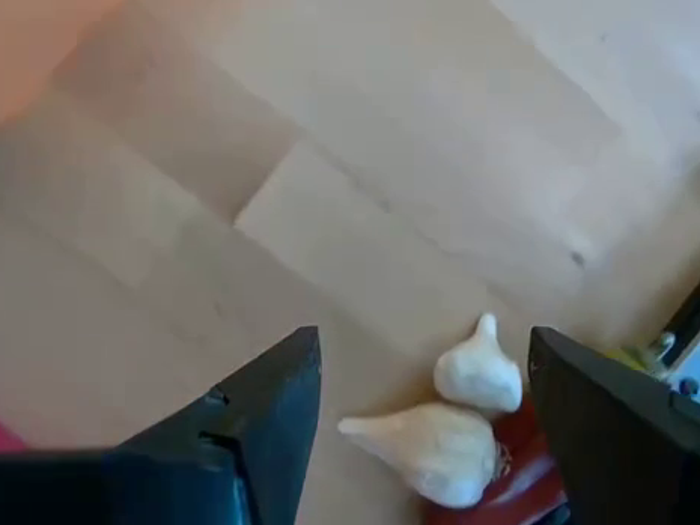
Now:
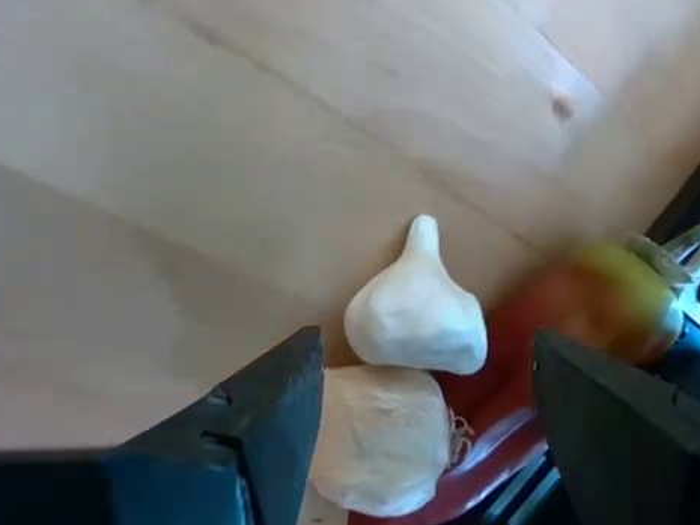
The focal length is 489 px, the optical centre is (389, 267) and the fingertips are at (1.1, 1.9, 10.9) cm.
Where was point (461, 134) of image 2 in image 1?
[514, 267]
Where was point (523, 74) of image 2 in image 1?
[552, 237]
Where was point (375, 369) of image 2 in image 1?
[451, 399]
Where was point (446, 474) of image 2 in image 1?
[492, 486]
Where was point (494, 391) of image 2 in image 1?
[530, 436]
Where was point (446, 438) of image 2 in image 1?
[493, 457]
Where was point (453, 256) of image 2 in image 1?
[505, 338]
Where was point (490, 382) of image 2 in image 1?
[526, 428]
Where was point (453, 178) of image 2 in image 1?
[509, 292]
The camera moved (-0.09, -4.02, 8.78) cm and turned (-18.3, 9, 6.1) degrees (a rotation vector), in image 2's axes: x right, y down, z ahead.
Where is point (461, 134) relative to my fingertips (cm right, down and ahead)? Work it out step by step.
Match in image 1: (514, 267)
Lens distortion: small
Corrected for the turn = (514, 267) rotated by (18.3, -9, -6.1) degrees = (430, 98)
Parallax in y = 98 - 134 = -36 px
Pixels from centre = 98 - 267 = -169 px
Depth = (focal length · move down - pixels from centre · move ahead) / parallax = (489 · (-4.02) - (-169) · 8.78) / (-36) = (-1965.78 - (-1483.82)) / (-36) = -481.96 / (-36) = 13.4 cm
Right of the camera = (x - centre x) · depth / focal length = (461 - 389) · 13.4 / 489 = 2.0 cm
Down from the camera = (y - centre y) · depth / focal length = (134 - 267) · 13.4 / 489 = -3.6 cm
From the fingertips = (right, down, depth) - fingertips = (2.0, -3.6, 13.4) - (1.1, 1.9, 10.9) = (0.9, -5.5, 2.5) cm
Between the fingers? no
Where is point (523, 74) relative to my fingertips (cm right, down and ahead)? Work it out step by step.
Match in image 1: (552, 237)
Lens distortion: small
Corrected for the turn = (552, 237) rotated by (18.3, -9, -6.1) degrees = (466, 62)
Parallax in x = 466 - 523 = -57 px
Pixels from centre = 466 - 389 = 77 px
Depth = (focal length · move right - pixels from centre · move ahead) / parallax = (489 · (-0.09) - 77 · 8.78) / (-57) = (-44.01 - 676.06) / (-57) = -720.07 / (-57) = 12.6 cm
Right of the camera = (x - centre x) · depth / focal length = (523 - 389) · 12.6 / 489 = 3.5 cm
Down from the camera = (y - centre y) · depth / focal length = (74 - 267) · 12.6 / 489 = -5.0 cm
From the fingertips = (right, down, depth) - fingertips = (3.5, -5.0, 12.6) - (1.1, 1.9, 10.9) = (2.4, -6.9, 1.7) cm
Between the fingers? no
